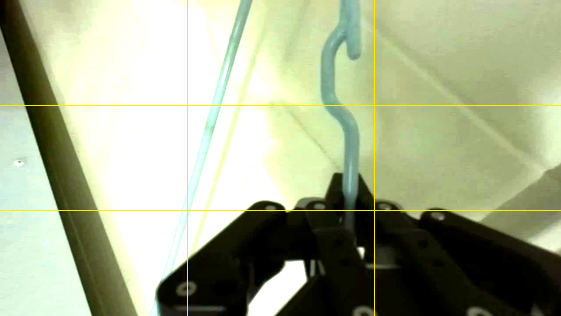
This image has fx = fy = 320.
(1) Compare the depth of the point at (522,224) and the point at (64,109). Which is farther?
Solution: the point at (64,109)
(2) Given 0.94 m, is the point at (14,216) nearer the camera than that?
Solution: yes
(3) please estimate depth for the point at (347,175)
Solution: 0.152 m
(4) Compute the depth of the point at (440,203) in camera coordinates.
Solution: 0.192 m
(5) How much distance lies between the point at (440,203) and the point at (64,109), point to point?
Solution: 0.661 m
